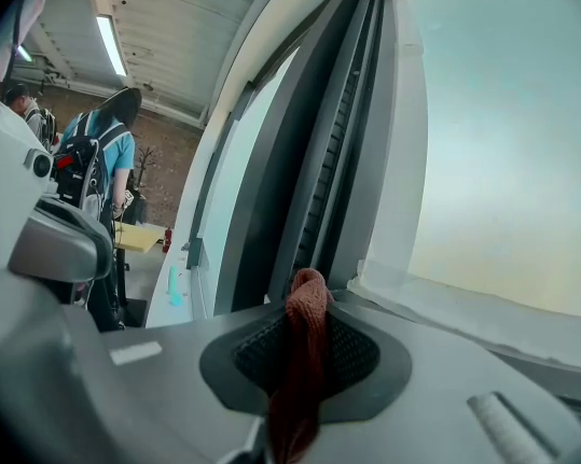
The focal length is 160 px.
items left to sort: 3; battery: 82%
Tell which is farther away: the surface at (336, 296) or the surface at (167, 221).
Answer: The surface at (167, 221)
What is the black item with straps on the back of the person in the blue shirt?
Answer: It is a backpack.
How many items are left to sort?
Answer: 3 items
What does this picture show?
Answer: It shows a close view of a grey surface with a reddish-brown cloth on it, with tall framed panels and people wearing backpacks in the background.
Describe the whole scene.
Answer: A reddish-brown piece of fabric hangs over a dark, textured part of a grey surface in the foreground. Behind it are tall dark and white frames with pale panels. On the left, people wearing backpacks stand in a room with a brick-like wall and a lit ceiling.
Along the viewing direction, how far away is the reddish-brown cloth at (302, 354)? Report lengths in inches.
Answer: 3.3 inches
